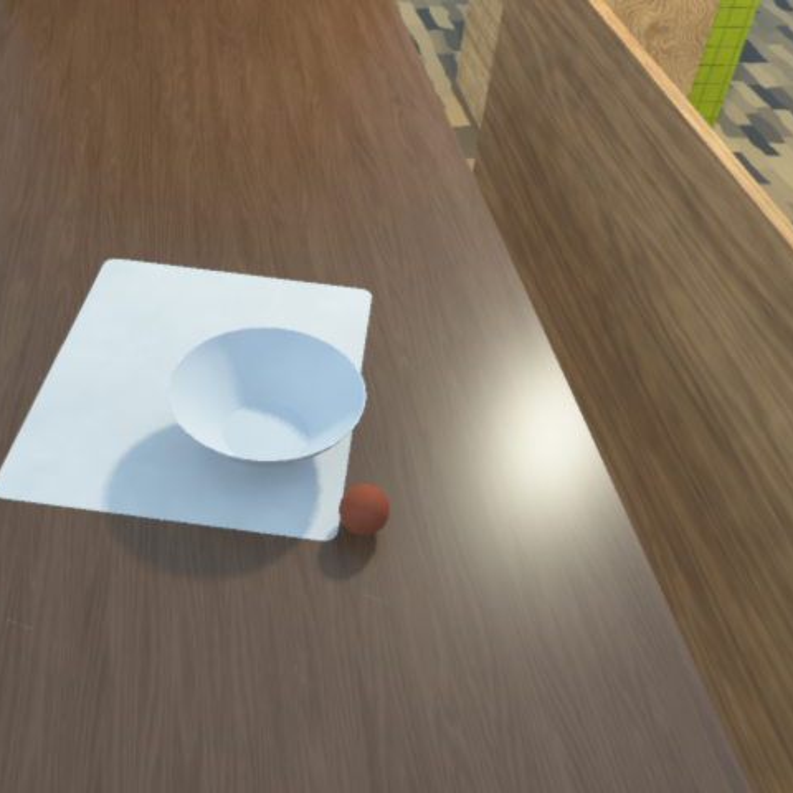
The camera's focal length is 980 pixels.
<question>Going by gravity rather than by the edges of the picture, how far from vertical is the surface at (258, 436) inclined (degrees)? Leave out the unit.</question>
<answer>90</answer>
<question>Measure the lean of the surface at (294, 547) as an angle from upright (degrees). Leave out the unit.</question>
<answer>90</answer>
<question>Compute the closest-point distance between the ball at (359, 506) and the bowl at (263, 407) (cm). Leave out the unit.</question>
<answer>3.5</answer>
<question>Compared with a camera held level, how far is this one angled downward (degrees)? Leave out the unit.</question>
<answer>42</answer>
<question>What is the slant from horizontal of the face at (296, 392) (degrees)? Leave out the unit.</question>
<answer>44</answer>
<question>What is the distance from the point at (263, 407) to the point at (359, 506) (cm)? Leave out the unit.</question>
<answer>15.8</answer>
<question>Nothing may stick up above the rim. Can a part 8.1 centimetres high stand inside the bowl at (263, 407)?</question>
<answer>no</answer>
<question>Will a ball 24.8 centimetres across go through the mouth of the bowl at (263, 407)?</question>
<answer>no</answer>
